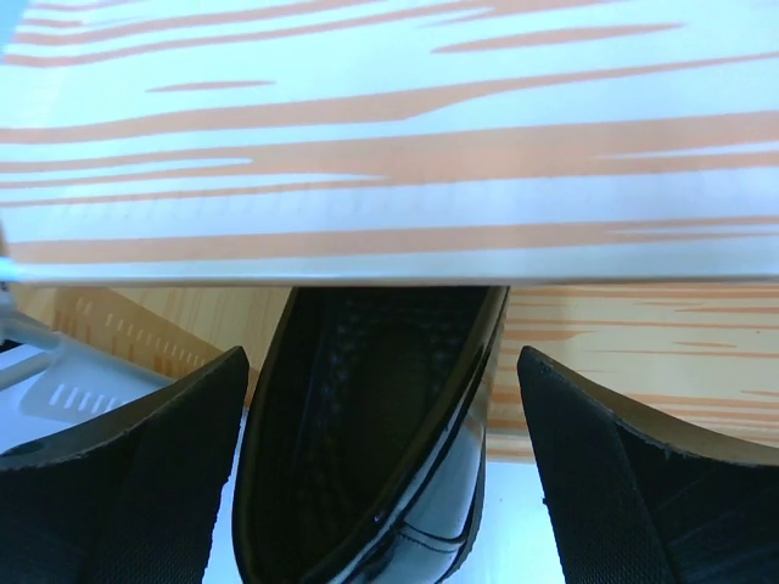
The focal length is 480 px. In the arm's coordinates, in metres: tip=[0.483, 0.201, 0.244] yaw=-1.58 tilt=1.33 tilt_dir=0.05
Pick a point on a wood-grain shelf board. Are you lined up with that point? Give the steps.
Wood-grain shelf board: pixel (390, 147)
Where the gripper would land if it went straight down: (381, 359)
Offset right in the picture ≈ 0.022 m
Offset up in the picture ≈ 0.002 m
Picture right, in the arm's axes = (cos(yaw), sin(yaw)) = (cos(-1.58), sin(-1.58)) = (-0.009, -1.000)
Picture up, in the arm's axes = (-sin(yaw), cos(yaw)) = (1.000, -0.009)
Move = offset right × picture right + offset up × picture up = 0.022 × (-0.009, -1.000) + 0.002 × (1.000, -0.009) = (0.002, -0.022) m
Goal = tip + move = (0.483, 0.201) + (0.002, -0.022) = (0.485, 0.179) m
Distance to move = √(0.002² + (-0.022)²) = 0.022 m
Lined up (within 0.02 m)? 0.022 ≥ 0.02, so no
